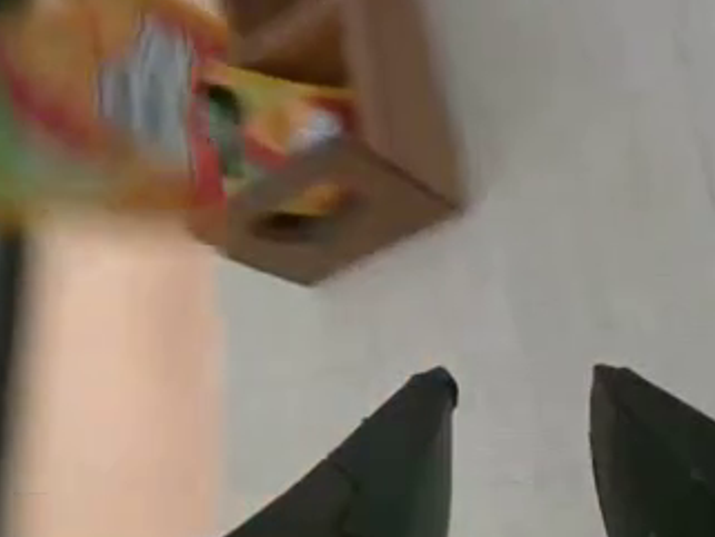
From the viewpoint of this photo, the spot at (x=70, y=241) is 0.440 meters away.
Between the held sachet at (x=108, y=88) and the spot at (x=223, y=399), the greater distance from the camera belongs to the spot at (x=223, y=399).
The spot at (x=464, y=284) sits 0.252 meters from the camera.
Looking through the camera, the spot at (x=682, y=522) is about 0.069 meters away.
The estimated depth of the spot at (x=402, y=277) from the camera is 0.271 meters.
